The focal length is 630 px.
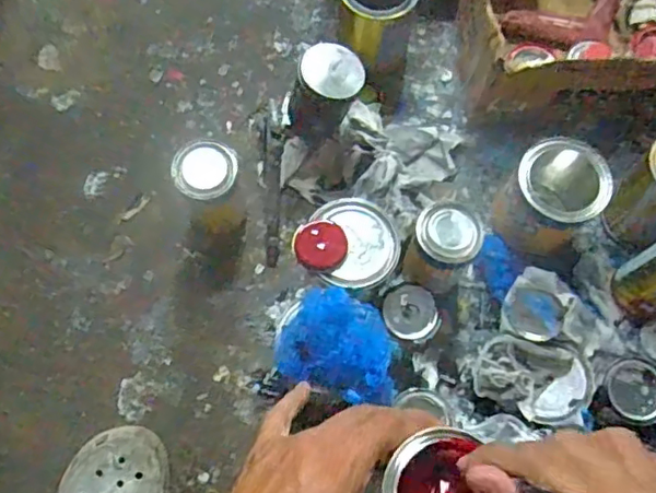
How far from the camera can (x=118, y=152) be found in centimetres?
85.9

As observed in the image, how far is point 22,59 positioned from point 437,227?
0.64 metres

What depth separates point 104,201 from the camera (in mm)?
831

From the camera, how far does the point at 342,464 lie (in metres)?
0.34

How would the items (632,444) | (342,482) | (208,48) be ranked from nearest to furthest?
(632,444) < (342,482) < (208,48)

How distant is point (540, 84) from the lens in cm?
82.1

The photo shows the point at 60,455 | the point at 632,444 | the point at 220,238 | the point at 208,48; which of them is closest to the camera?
the point at 632,444

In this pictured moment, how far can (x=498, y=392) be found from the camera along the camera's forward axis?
0.71m

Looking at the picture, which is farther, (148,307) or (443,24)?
(443,24)

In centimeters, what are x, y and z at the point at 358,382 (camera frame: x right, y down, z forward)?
(2.9, 13.2, 61.1)

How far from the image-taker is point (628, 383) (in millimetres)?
711

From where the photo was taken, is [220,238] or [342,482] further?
[220,238]

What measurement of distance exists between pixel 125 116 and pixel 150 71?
81mm

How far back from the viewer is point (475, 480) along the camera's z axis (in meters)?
0.28

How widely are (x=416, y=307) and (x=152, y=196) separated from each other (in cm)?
37.9

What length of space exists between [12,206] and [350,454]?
664 mm

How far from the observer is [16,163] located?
33.30 inches

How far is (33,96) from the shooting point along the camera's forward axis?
87.5 cm

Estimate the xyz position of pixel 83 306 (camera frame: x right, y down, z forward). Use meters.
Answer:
(-0.308, 0.076, 0.785)

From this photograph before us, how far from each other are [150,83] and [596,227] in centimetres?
64.7

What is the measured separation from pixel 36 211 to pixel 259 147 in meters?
0.31

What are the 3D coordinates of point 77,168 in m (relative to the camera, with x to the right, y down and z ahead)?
(-0.340, -0.105, 0.844)
